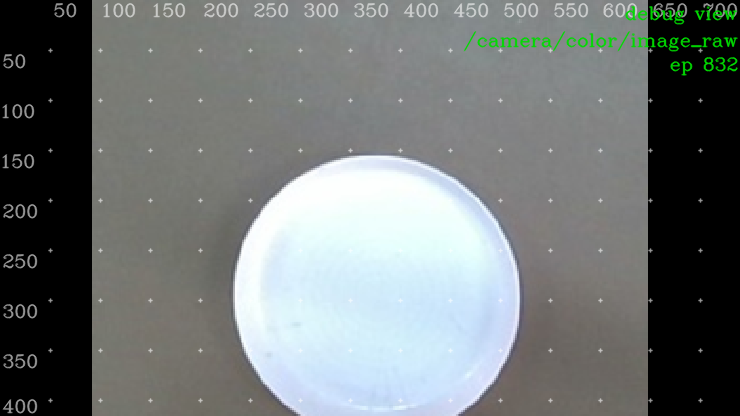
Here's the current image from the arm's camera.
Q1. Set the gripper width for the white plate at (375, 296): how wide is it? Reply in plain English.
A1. The breadth of the white plate at (375, 296) is about 18.6 cm.

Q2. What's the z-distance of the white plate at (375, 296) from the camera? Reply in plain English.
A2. Along the camera's viewing axis, the white plate at (375, 296) is 56.4 cm out.

